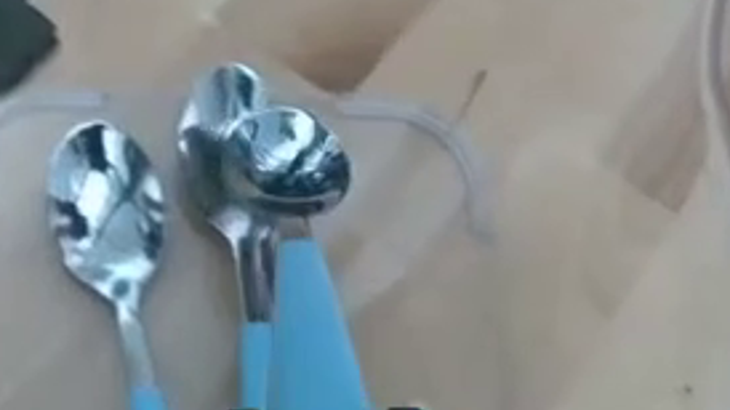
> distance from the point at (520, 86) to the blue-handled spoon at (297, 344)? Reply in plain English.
The Euclidean distance from the point at (520, 86) to the blue-handled spoon at (297, 344) measures 16.9cm.
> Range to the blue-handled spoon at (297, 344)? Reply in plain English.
The photo places the blue-handled spoon at (297, 344) at a depth of 11.7cm.
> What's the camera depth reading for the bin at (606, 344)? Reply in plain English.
From the lens, the bin at (606, 344) is about 23.3cm away.
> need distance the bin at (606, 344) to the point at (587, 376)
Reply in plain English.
The 3D distance between the bin at (606, 344) and the point at (587, 376) comes to 1.1cm.
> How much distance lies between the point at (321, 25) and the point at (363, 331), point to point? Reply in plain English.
The Euclidean distance from the point at (321, 25) to the point at (363, 331) measures 9.7cm.
